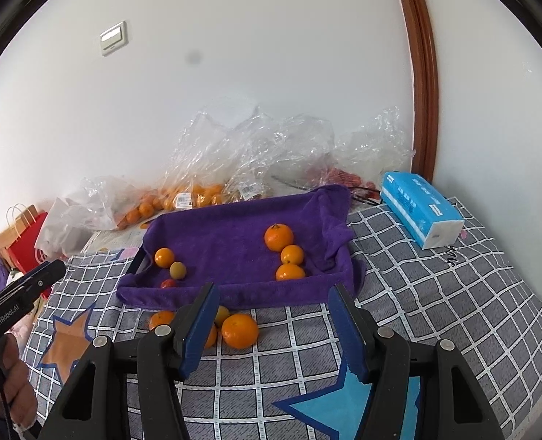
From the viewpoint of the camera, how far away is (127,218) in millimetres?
480

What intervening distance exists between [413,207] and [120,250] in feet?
1.843

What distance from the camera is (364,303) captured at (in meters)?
0.238

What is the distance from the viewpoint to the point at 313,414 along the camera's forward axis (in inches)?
5.55

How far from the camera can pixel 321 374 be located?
17.9 cm

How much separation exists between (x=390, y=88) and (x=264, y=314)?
0.598m

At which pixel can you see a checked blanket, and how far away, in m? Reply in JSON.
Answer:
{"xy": [450, 292], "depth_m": 0.212}

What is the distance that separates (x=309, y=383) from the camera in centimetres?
17.2

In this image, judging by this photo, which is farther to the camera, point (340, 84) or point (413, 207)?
point (340, 84)

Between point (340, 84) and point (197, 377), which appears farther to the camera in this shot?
point (340, 84)

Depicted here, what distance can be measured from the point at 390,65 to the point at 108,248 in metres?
0.826

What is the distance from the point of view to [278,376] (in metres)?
0.183

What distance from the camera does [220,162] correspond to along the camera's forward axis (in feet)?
1.601

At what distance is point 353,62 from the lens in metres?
0.424

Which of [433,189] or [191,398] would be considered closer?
[191,398]

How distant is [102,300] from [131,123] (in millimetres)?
444

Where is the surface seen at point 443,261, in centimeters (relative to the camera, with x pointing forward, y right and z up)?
(25.4, 25.3, -5.7)

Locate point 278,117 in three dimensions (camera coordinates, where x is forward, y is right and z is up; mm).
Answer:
(498, 18, 245)
